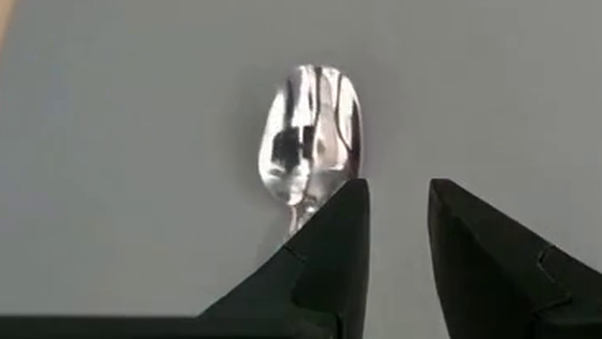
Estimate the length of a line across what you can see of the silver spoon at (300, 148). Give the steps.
Real size ≈ 4.1 cm
Edges: (260, 145), (361, 153)
Size in pixels = √((361 − 260)² + (153 − 145)²) = 101 px
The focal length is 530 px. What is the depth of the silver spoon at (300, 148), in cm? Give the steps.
Depth = focal length × real size / size in pixels = 530 × 4.1 / 101 = 21.5 cm
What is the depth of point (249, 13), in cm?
24.3
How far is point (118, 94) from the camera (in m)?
0.24
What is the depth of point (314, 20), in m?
0.24
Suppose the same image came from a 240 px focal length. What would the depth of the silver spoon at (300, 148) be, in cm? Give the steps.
Depth = focal length × real size / size in pixels = 240 × 4.1 / 101 = 9.7 cm
